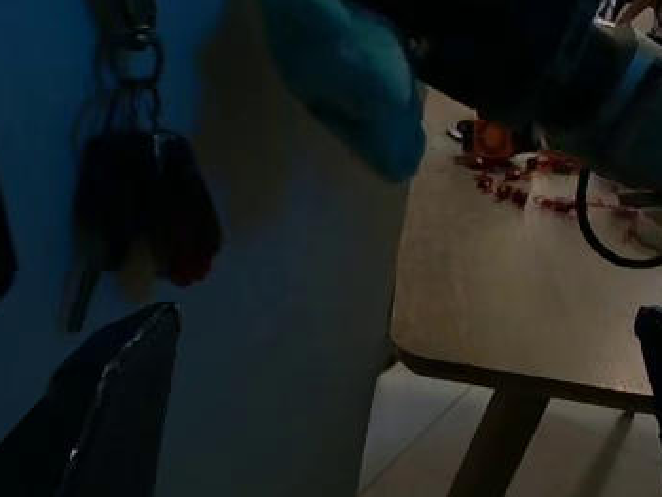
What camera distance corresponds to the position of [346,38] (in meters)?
0.273

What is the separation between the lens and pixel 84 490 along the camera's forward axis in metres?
0.076

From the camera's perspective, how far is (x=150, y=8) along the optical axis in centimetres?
25.6

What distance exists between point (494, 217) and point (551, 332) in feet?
0.803

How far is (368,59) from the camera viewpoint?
10.75 inches

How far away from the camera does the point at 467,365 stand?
57.1 centimetres

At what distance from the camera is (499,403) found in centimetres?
72.7

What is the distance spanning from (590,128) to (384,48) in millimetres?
102

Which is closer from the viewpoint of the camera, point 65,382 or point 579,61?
point 65,382

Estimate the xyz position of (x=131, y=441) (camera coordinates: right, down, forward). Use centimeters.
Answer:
(-2.3, 2.2, 9.0)

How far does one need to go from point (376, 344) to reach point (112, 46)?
1.165 feet

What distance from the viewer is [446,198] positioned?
34.52 inches

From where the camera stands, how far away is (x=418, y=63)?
0.305 meters

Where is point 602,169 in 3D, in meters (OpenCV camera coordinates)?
(0.120, -0.035, 0.336)

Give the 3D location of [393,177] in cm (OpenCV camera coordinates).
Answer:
(2.5, -2.7, 29.5)

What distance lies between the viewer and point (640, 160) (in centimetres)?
32.3

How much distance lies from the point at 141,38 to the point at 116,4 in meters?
0.013

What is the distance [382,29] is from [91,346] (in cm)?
21.8

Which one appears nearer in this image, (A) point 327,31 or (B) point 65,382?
(B) point 65,382
